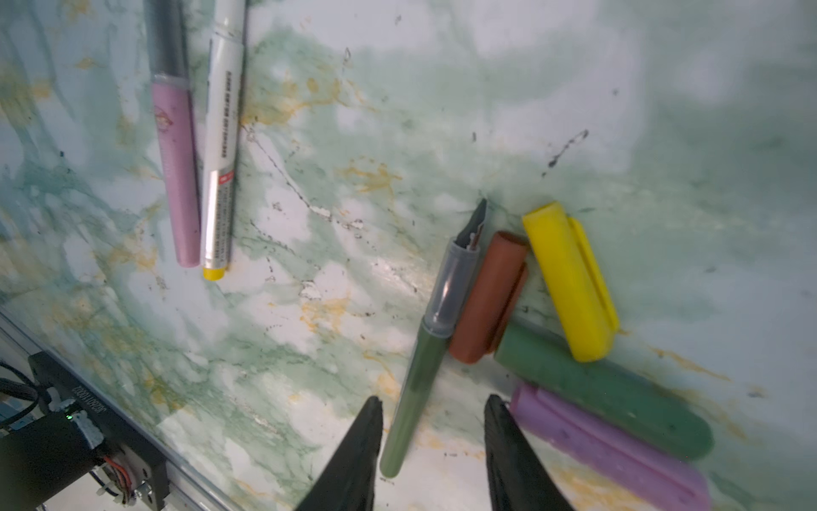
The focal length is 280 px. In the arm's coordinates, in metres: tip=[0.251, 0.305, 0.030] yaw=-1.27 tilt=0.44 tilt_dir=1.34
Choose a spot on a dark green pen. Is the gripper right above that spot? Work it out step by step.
Dark green pen: pixel (424, 354)
Spot straight below the gripper: (446, 372)
Gap right in the picture ≈ -0.005 m
Gap up in the picture ≈ 0.014 m
Picture right, in the arm's axes = (cos(yaw), sin(yaw)) = (cos(-1.27), sin(-1.27)) = (0.296, -0.955)
Picture up, in the arm's axes = (-sin(yaw), cos(yaw)) = (0.955, 0.296)
Move = gap right × picture right + gap up × picture up = -0.005 × (0.296, -0.955) + 0.014 × (0.955, 0.296) = (0.012, 0.009) m
Target = tip + move = (0.251, 0.305) + (0.012, 0.009) = (0.263, 0.314) m
Length of the move = √(0.012² + 0.009²) = 0.015 m
Lined up (within 0.02 m)? 0.015 < 0.02, so yes
